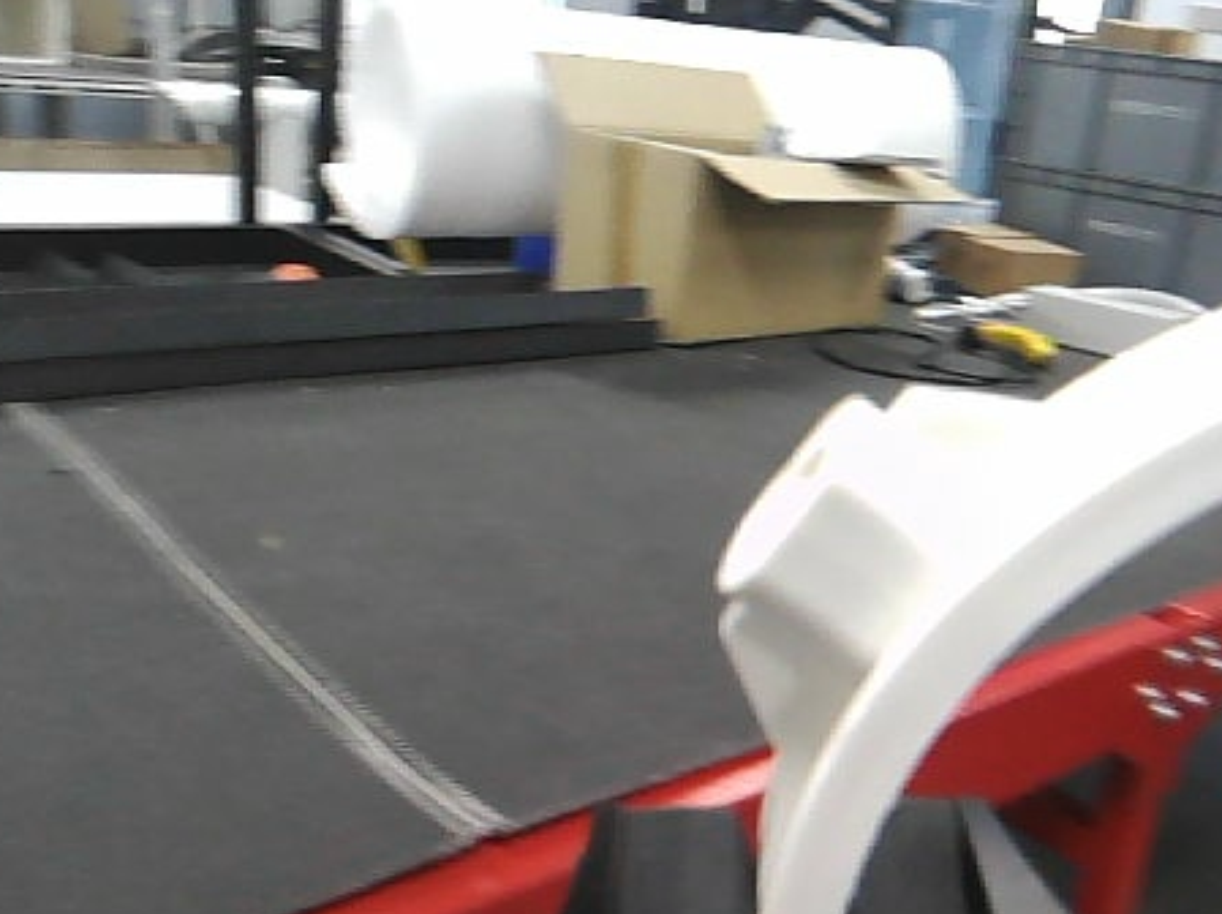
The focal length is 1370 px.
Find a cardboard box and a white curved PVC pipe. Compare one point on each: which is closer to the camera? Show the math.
Cardboard box: pixel (989, 257), depth ≈ 227.7 cm
White curved PVC pipe: pixel (929, 526), depth ≈ 10.1 cm
Compare the depths: 10.1 < 227.7
Closer: white curved PVC pipe
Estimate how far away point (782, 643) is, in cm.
10.8
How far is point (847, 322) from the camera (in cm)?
198.4
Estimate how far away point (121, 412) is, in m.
1.305
